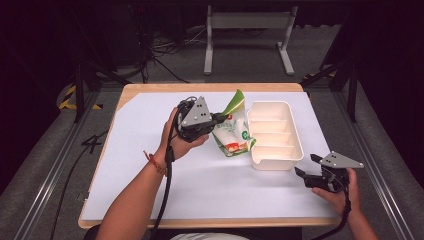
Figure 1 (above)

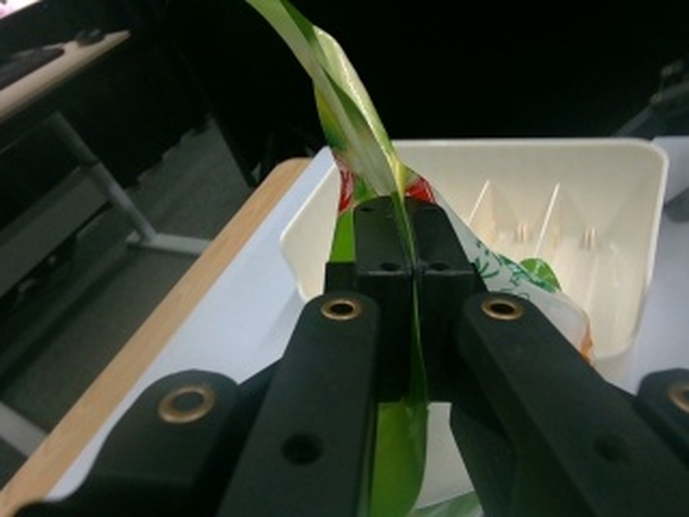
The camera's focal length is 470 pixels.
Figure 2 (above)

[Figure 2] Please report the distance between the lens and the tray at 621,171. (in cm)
roughly 30.2 cm
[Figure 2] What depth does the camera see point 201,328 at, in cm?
roughly 44.5 cm
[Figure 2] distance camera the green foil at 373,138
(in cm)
roughly 11.5 cm
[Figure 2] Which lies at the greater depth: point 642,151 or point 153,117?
point 153,117
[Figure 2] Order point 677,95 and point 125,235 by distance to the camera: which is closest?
point 677,95
